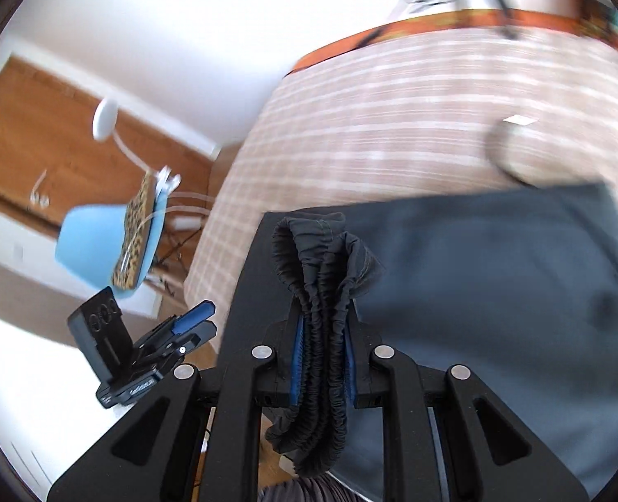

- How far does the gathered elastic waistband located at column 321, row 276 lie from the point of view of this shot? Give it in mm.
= 109
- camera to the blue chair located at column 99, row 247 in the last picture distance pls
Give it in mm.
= 764
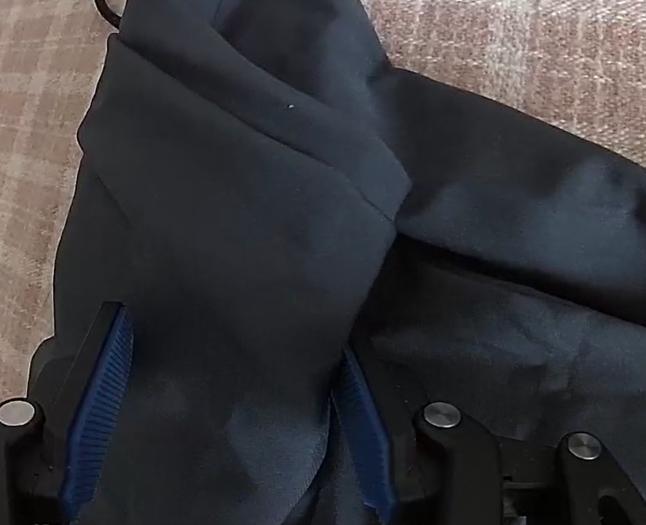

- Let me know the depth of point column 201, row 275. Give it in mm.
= 111
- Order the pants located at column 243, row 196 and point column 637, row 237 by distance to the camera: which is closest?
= point column 637, row 237
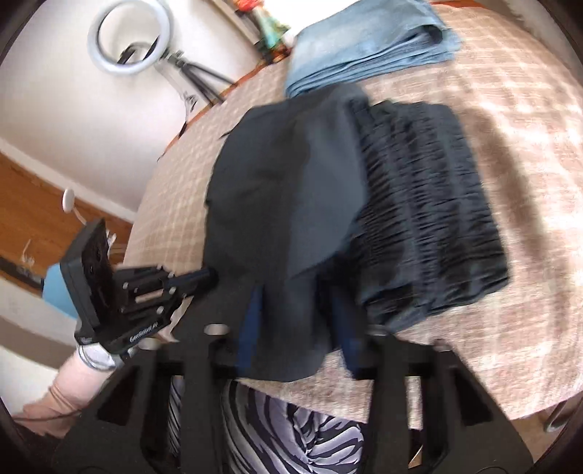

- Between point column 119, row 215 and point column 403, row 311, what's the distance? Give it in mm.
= 2112
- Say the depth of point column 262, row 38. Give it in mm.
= 342
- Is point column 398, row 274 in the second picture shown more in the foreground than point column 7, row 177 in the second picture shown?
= Yes.
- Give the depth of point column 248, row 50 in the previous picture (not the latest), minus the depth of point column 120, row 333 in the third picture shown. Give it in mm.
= -37
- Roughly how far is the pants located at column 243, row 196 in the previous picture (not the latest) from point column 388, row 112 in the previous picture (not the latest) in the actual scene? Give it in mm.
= 39
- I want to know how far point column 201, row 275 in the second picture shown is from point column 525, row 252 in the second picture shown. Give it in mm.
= 69
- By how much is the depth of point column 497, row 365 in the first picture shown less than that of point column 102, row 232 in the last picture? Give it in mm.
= 51
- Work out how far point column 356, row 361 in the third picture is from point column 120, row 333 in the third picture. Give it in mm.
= 223
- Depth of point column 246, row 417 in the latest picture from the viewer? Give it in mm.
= 166
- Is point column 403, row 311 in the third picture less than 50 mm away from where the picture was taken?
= No.
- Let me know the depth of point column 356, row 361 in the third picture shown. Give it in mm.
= 62
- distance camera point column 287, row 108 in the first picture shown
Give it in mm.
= 422
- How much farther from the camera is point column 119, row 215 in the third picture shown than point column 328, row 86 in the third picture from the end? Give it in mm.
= 1167
